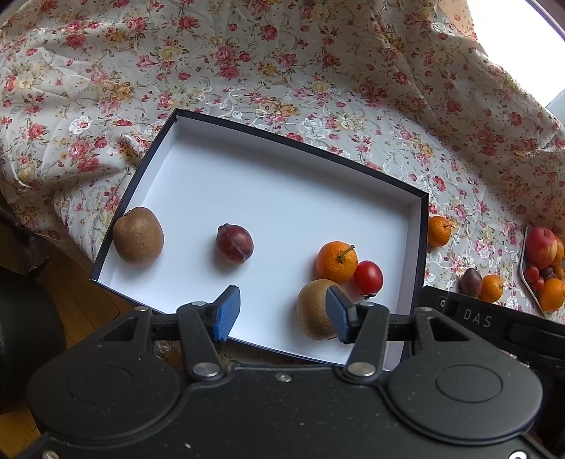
Input: How far are the tomato at (368, 277) and the tangerine at (335, 262) from each other?
Output: around 4.1 cm
Input: Looking from the camera, how much further away is the tomato at (368, 277) than the kiwi at (138, 235)?
Output: around 4.7 cm
Input: depth of the plum at (234, 243)
Output: around 24.4 cm
Input: Do you think the spot at (249, 176) or the tangerine at (335, 262) is closer to the camera?
Output: the tangerine at (335, 262)
